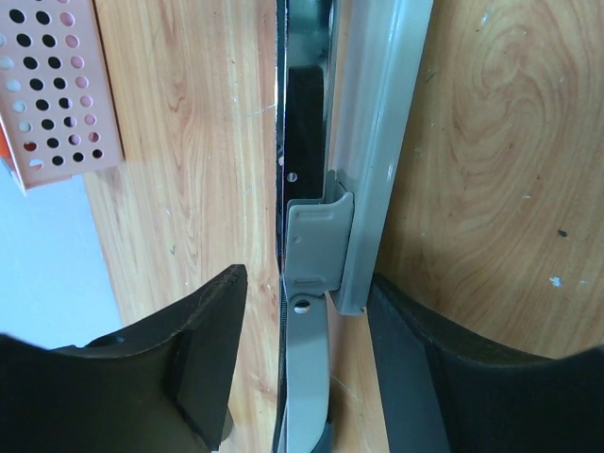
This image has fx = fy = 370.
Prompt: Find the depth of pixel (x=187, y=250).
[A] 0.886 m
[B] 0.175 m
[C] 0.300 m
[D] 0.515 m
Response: C

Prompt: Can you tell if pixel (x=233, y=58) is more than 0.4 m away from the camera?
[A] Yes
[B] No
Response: B

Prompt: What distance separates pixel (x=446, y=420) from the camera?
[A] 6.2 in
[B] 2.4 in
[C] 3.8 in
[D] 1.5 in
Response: B

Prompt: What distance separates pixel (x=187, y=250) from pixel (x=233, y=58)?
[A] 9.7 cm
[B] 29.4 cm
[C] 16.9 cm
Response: C

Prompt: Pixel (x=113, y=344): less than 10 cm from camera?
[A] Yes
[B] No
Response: A

